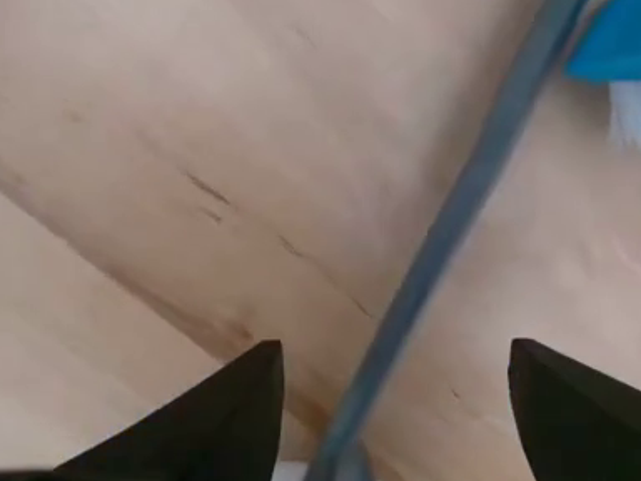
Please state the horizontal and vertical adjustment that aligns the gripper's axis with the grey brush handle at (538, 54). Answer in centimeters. right by 3.4 cm, up by 6.1 cm
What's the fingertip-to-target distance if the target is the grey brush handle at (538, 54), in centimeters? about 8.0 cm
